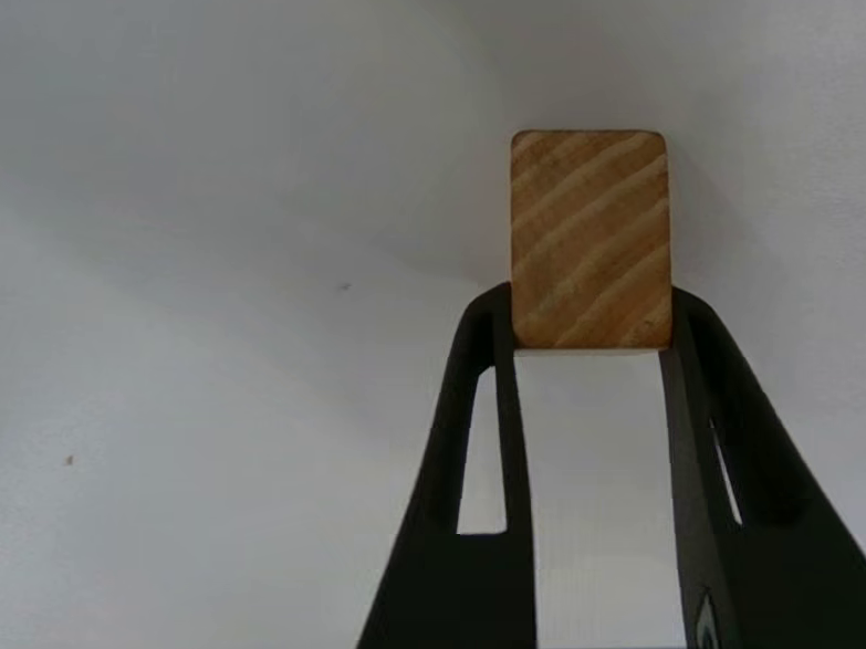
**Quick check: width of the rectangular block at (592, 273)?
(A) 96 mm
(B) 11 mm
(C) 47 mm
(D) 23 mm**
D

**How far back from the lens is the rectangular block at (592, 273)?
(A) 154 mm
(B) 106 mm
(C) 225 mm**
B

